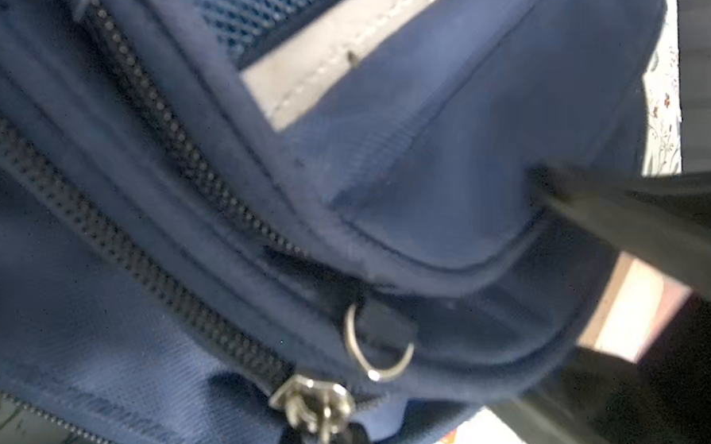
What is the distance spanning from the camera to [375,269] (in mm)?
86

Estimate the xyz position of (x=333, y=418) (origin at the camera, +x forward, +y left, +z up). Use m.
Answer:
(0.086, 0.004, -0.027)

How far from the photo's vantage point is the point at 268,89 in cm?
7.1

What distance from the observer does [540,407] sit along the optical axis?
4.68 inches

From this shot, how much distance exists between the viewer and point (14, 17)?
5.4 centimetres

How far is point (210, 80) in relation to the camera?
62mm

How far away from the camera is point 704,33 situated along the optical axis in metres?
0.647

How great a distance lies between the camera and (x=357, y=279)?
8.6 centimetres

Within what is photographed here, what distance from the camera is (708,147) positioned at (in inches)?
26.40

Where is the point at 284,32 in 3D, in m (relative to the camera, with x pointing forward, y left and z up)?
(0.072, 0.010, 0.025)

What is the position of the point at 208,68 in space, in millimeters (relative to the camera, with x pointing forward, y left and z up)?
(61, 18, 17)

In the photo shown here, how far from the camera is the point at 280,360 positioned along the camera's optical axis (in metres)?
0.085
